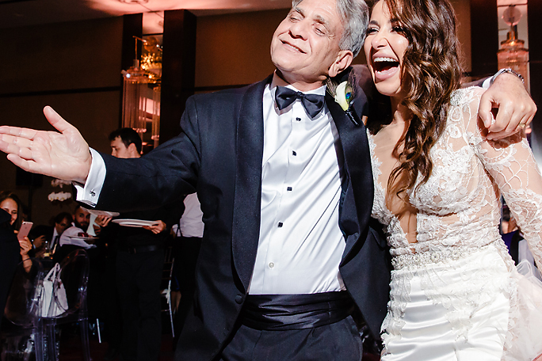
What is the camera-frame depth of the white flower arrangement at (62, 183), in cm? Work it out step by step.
Edges: (51, 181), (71, 183)
Actual size across the view ≈ 33.2 cm
Apparent size = √((71 - 51)² + (183 - 181)²) = 20 px
Focal length ≈ 520 px
Distance = focal length × actual size / apparent size = 520 × 33.2 / 20 = 863.2 cm
